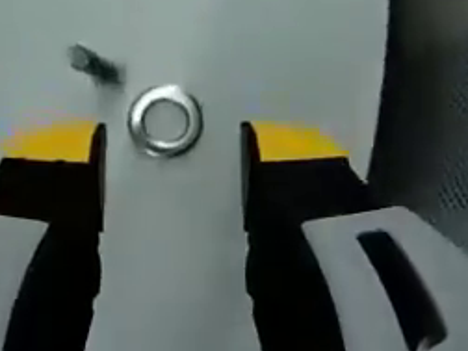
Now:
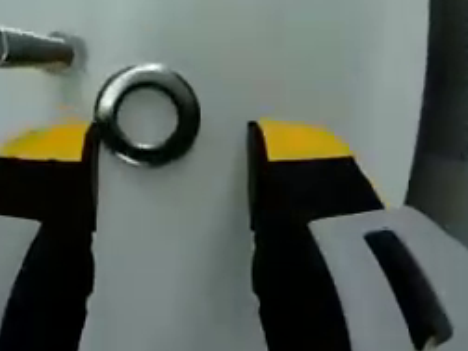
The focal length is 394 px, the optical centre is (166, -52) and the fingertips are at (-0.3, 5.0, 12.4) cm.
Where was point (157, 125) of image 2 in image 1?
[173, 128]
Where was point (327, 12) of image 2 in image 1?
[304, 56]
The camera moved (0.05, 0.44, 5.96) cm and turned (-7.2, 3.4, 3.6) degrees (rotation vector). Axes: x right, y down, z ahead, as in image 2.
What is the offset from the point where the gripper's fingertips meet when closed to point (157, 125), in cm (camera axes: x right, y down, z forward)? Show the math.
Match in image 1: (173, 128)
Lens distortion: too large to triangulate
Depth by eye ≈ 12.8 cm
Right of the camera ≈ -0.3 cm
Down from the camera ≈ 6.2 cm
From the fingertips = (right, down, depth) - fingertips = (-0.3, 6.2, 12.8) - (-0.3, 5.0, 12.4) = (0.0, 1.2, 0.4) cm
Between the fingers? maybe
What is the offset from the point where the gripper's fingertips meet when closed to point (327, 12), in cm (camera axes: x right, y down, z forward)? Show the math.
Match in image 1: (304, 56)
Lens distortion: large, but it has little effect on this depth
Corrected for the turn = (304, 56) rotated by (7.2, -3.4, -3.6) degrees = (280, -5)
Parallax in x = 280 - 327 = -47 px
Pixels from centre = 280 - 166 = 114 px
Depth = (focal length × move right - pixels from centre × move ahead) / parallax = (394 × 0.05 - 114 × 5.96) / (-47) = (19.7 - 679.44) / (-47) = -659.74 / (-47) = 14.0 cm
Right of the camera ≈ 6.1 cm
Down from the camera ≈ 2.4 cm
From the fingertips = (right, down, depth) - fingertips = (6.1, 2.4, 14.0) - (-0.3, 5.0, 12.4) = (6.4, -2.6, 1.6) cm
Between the fingers? no
